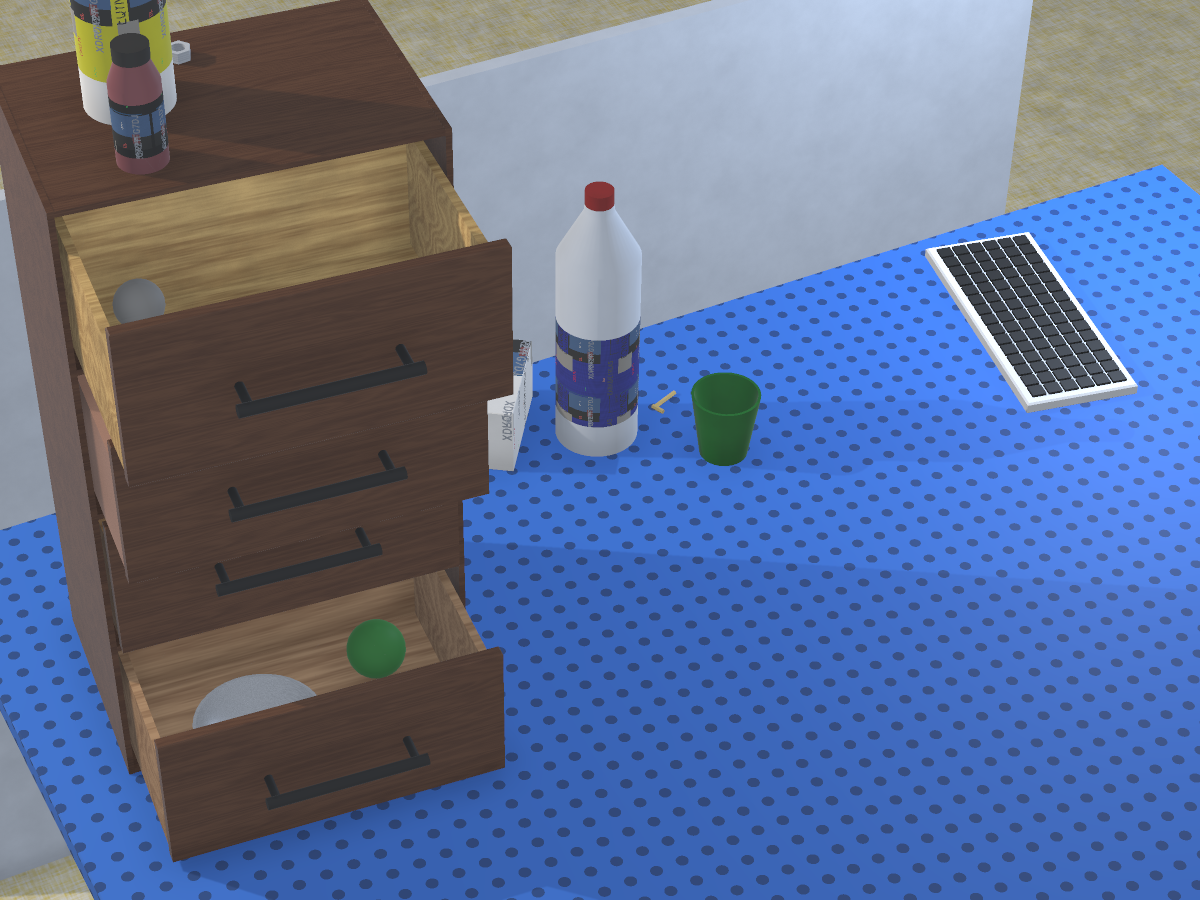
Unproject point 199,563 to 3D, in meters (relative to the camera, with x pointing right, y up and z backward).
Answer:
(-0.332, -0.094, -2.202)

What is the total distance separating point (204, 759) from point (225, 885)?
13.0 centimetres

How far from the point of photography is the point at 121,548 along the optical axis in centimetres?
219.5

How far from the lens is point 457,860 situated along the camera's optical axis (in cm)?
238.2

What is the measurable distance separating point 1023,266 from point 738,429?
490 mm

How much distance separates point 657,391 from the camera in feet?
9.53

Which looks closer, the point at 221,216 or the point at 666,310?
the point at 221,216

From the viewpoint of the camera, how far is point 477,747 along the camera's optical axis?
2.43m

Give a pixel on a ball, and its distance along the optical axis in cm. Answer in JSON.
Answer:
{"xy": [138, 301], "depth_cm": 216.3}

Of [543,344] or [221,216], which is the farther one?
[543,344]

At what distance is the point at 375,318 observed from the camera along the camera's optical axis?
6.672ft

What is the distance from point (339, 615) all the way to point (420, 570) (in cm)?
18.5

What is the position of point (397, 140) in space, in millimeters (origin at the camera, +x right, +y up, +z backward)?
(-163, 249, -2139)

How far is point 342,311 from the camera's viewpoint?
79.42 inches

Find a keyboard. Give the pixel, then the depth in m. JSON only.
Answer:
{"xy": [1030, 322], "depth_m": 2.979}

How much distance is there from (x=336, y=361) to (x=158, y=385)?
14.0 centimetres

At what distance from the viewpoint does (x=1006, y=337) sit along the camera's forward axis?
2.96 meters

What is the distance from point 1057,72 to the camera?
5.01 m

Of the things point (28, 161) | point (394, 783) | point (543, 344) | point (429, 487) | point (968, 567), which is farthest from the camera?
point (543, 344)
